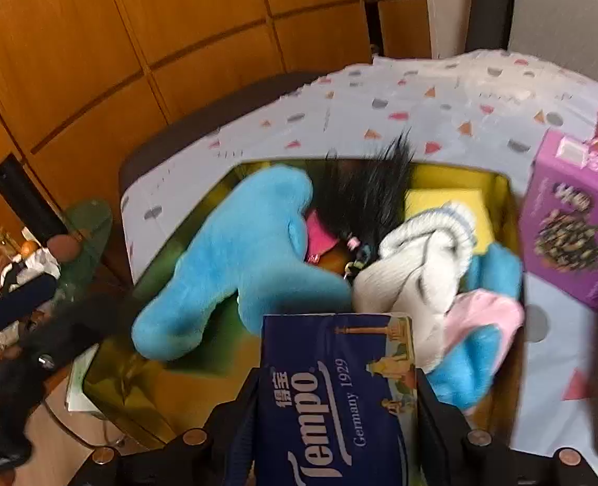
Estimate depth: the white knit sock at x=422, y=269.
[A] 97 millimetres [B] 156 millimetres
B

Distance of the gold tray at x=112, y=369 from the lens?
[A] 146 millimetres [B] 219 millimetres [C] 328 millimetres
B

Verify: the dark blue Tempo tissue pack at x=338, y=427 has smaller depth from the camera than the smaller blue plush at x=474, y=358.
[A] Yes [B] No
A

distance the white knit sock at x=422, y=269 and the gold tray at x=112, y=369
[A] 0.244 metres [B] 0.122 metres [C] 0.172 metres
A

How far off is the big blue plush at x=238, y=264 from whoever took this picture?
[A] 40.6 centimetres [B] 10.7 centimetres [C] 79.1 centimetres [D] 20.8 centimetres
D

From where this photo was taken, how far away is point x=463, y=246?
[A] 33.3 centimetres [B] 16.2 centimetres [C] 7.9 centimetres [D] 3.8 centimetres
B

